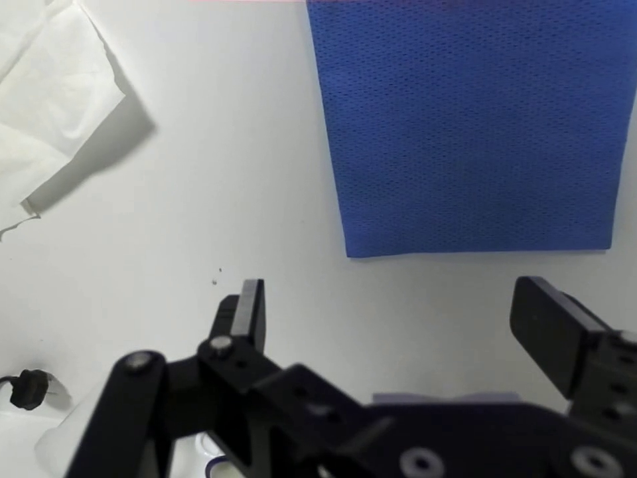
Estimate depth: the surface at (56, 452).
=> About 0.416 m
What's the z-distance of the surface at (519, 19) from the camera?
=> About 0.276 m
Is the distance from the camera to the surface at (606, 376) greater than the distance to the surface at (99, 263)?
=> Nope
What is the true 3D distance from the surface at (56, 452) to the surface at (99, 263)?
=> About 0.182 m
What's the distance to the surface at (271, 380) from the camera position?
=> About 0.095 m
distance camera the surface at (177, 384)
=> About 0.110 m
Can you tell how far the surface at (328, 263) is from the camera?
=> About 0.401 m
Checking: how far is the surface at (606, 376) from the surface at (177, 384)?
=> About 0.095 m
